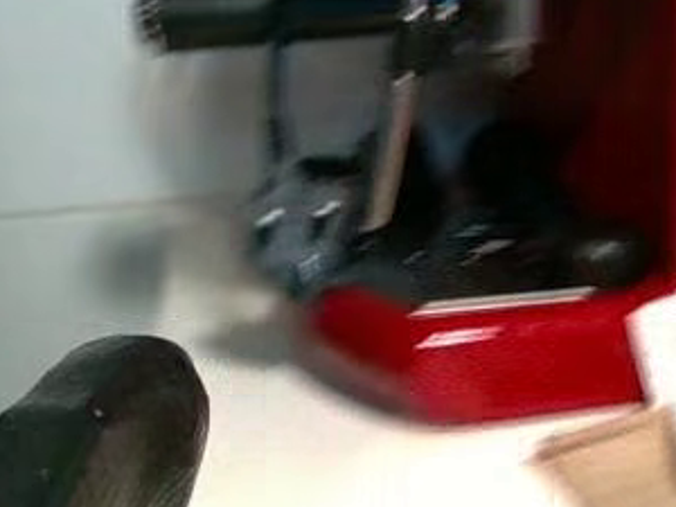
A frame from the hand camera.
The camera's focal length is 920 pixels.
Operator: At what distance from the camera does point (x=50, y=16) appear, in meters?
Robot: 0.512m
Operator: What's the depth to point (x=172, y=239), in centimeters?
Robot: 55.0cm
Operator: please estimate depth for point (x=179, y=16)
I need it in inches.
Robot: 14.9in
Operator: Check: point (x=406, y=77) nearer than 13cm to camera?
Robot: No
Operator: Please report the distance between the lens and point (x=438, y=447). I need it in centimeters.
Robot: 32.4cm
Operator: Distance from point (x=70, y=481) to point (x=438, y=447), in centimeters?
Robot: 26.7cm
